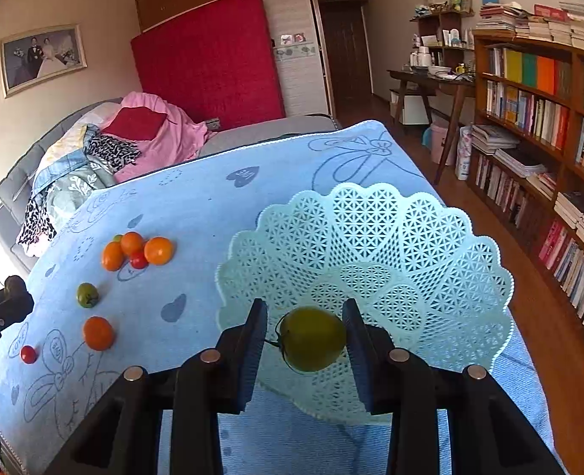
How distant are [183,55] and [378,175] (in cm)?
329.4

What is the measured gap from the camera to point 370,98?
4356mm

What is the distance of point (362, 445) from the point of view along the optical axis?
0.403 feet

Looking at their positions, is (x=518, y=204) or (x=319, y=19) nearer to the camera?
(x=518, y=204)

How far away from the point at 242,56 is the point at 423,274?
315.2 cm

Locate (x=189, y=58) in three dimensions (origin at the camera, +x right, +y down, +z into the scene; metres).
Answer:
(-1.258, -2.151, 2.446)

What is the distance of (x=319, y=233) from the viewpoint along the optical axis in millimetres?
253

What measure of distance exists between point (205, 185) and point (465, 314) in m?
0.444

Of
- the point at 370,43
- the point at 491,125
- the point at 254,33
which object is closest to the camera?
the point at 491,125

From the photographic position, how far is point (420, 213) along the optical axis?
0.229m

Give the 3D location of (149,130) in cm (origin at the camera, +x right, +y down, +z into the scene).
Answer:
(-103.0, -76.5, 157.1)

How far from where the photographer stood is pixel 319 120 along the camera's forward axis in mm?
1945

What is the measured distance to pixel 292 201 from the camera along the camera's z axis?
0.805ft

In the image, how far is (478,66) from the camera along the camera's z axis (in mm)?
1043

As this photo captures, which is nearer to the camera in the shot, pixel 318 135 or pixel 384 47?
pixel 318 135

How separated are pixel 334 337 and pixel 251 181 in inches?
14.13

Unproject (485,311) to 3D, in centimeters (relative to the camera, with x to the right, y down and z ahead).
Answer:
(14.0, 5.3, 14.7)

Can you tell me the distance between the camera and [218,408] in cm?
6.2

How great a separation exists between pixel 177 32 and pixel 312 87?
6.260ft

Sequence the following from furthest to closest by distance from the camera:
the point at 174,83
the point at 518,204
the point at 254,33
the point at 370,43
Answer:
the point at 370,43, the point at 174,83, the point at 254,33, the point at 518,204

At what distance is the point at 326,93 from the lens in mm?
3040

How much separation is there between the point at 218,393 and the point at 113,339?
0.258 metres
